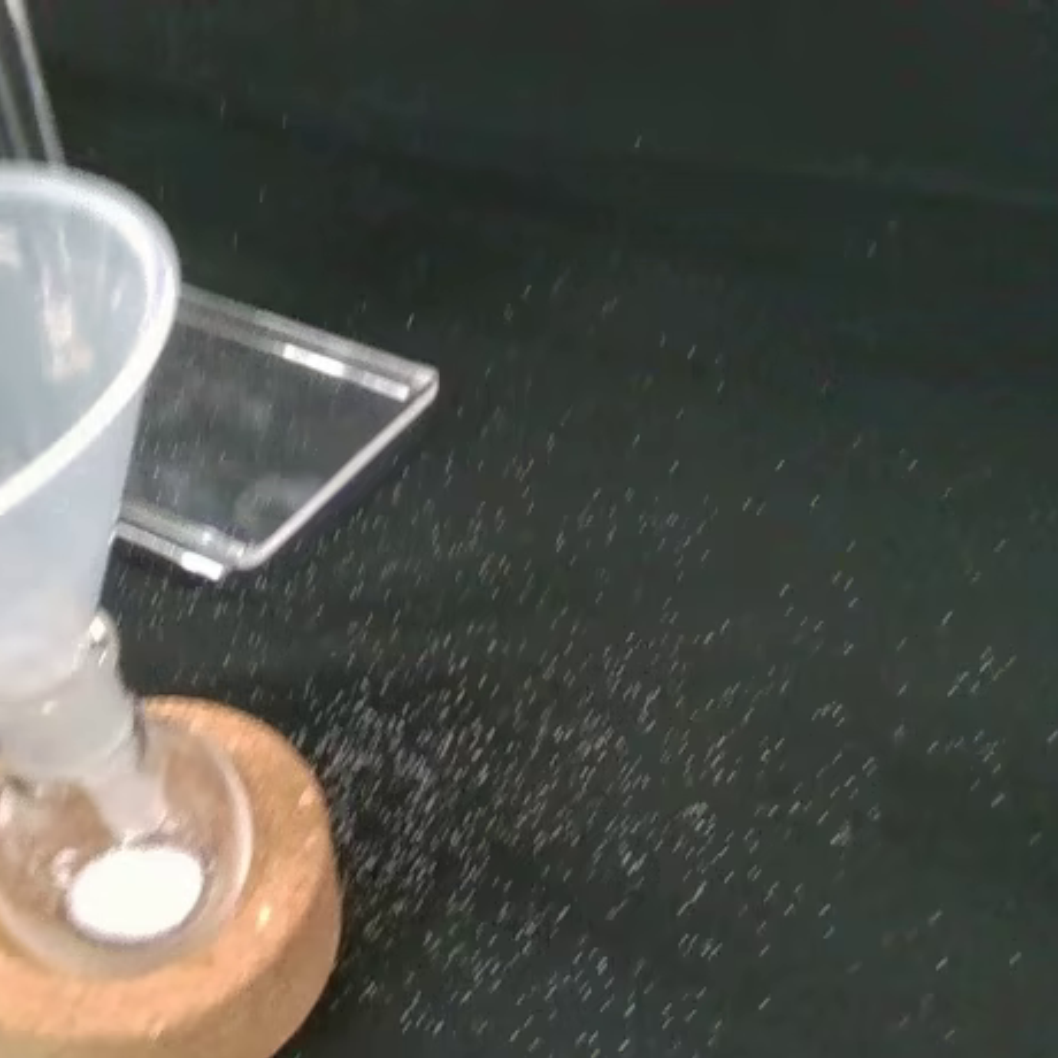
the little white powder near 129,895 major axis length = 2.4 cm.
